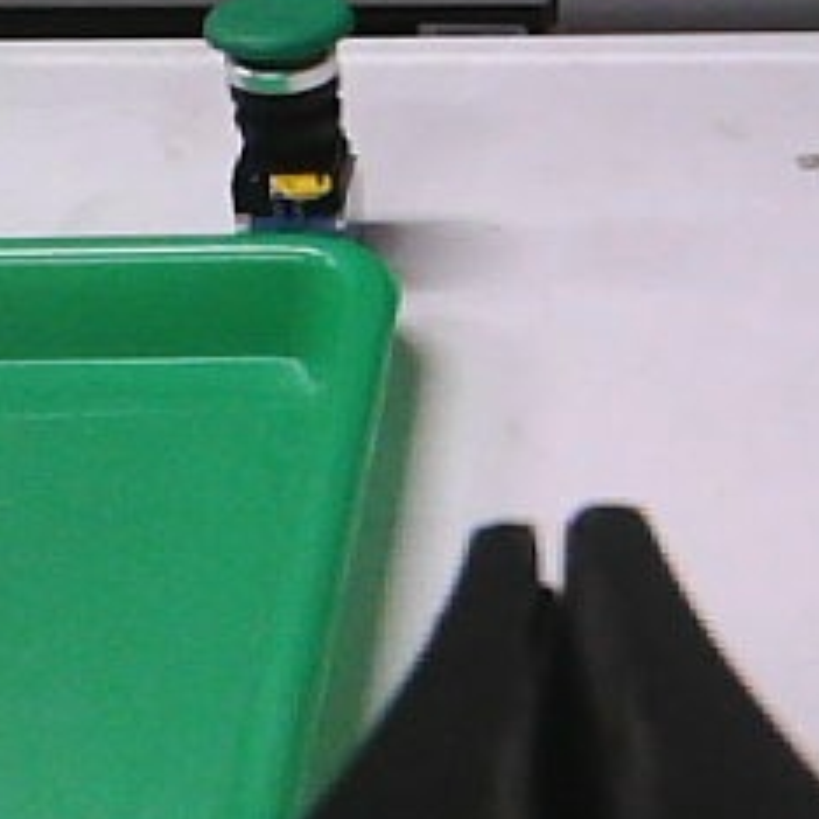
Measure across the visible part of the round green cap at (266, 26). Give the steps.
Real span ≈ 3.6 cm
Edges: (208, 26), (351, 26)
Span in the image = 351 − 208 = 143 px
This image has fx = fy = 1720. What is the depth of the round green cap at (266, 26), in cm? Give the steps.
Depth = focal length × real span ÷ span in the image = 1720 × 3.6 ÷ 143 = 43.3 cm
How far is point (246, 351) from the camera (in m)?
0.44
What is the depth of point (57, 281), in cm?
43.8
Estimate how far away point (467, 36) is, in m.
0.62
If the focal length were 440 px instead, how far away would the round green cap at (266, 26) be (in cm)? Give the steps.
Depth = focal length × real span ÷ span in the image = 440 × 3.6 ÷ 143 = 11.1 cm
